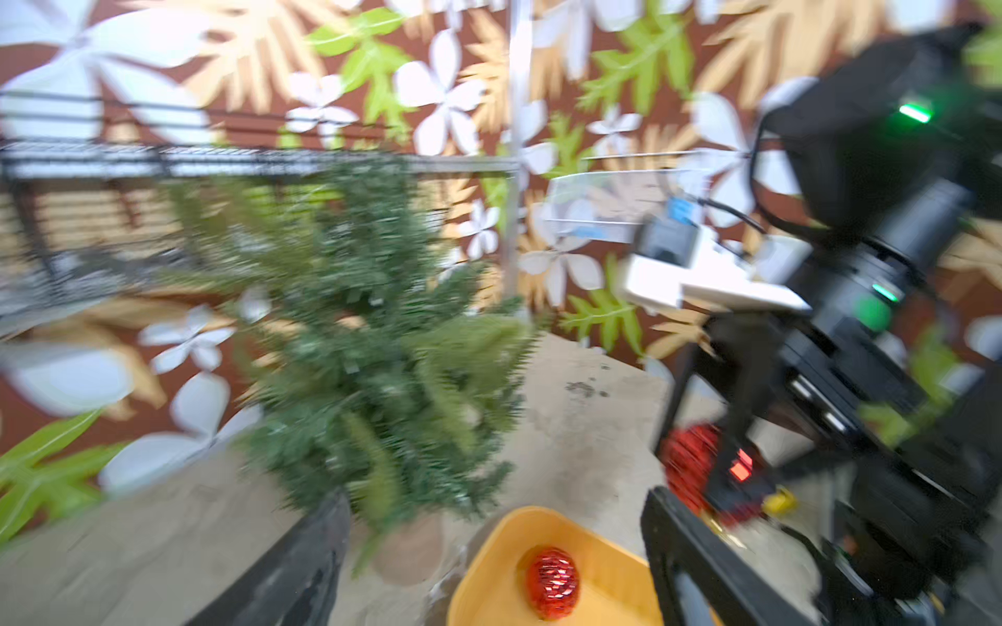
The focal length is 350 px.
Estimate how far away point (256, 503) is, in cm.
45.3
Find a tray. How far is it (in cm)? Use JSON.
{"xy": [617, 601], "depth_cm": 36.1}
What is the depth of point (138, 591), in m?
0.360
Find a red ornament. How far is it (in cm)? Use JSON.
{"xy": [551, 577], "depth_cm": 34.2}
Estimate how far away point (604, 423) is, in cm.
61.2
